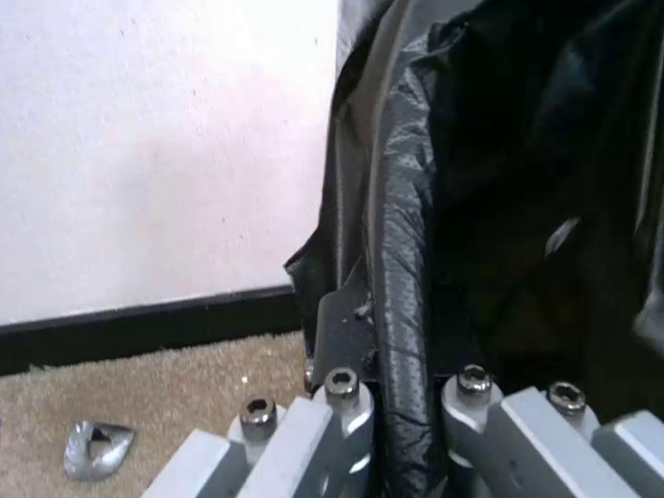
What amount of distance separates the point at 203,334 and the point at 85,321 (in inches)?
5.01

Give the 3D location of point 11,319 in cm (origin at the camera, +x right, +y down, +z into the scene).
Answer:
(-35.0, 5.8, 49.1)

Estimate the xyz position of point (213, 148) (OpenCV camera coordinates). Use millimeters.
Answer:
(-118, -75, 443)

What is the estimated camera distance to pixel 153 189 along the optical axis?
1.481 ft

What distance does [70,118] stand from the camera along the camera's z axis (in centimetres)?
40.6

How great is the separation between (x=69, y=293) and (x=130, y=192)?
122mm

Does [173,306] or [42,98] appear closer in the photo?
[42,98]

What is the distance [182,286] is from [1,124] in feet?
0.668

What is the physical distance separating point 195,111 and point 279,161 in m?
0.089

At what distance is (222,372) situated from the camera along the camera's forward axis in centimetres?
52.2

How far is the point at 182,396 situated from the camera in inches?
19.83

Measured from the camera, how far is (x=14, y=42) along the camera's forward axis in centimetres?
36.9

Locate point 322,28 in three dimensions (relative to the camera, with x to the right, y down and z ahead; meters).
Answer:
(-0.008, -0.153, 0.404)

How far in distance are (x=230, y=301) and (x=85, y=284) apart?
0.155 m

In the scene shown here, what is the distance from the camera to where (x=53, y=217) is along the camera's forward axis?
44.6 cm

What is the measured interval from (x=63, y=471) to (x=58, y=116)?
0.265 m

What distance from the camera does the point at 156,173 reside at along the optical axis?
0.445m

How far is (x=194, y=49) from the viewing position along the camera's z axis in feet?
1.296

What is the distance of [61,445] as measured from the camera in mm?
469

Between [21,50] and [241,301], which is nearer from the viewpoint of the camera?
[21,50]

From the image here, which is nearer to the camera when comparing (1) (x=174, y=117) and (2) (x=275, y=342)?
(1) (x=174, y=117)
